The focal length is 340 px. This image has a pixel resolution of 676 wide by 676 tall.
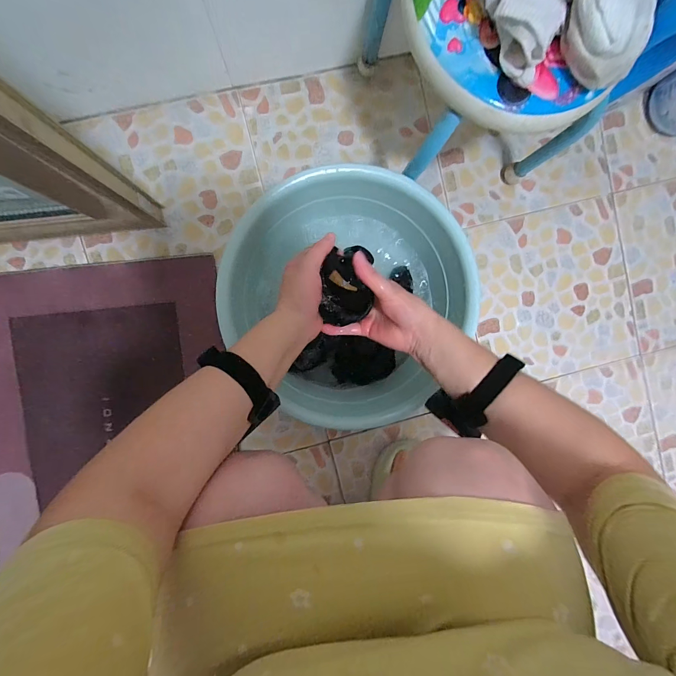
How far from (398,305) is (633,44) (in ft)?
1.046

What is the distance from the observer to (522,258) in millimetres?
612

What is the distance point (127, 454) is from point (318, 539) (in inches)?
5.80

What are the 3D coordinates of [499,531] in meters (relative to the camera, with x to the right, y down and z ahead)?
(0.093, 0.112, 0.194)

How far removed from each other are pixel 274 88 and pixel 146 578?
66.1cm

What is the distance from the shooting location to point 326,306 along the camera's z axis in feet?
1.307

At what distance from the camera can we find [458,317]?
490 mm

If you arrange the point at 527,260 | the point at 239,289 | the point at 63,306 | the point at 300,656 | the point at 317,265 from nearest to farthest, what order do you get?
the point at 300,656 → the point at 317,265 → the point at 239,289 → the point at 63,306 → the point at 527,260

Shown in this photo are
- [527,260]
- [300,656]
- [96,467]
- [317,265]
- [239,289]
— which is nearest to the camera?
[300,656]

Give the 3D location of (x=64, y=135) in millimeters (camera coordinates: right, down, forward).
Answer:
(-262, -194, 321)

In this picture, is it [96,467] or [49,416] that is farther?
[49,416]

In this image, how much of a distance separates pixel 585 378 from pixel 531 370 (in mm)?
109

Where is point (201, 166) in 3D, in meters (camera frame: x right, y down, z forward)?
(-0.224, -0.282, 0.552)

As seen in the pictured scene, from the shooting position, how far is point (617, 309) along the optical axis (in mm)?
633

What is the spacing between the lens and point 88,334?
1.790 ft

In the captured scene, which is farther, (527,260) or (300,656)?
(527,260)

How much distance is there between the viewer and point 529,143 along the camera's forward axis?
603 mm

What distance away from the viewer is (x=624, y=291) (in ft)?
2.077

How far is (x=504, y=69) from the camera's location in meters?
0.321

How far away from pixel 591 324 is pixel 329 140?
1.916 ft

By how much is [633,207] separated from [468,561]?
744 millimetres

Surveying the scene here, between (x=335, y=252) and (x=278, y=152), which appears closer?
(x=335, y=252)

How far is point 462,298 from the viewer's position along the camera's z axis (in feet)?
1.584
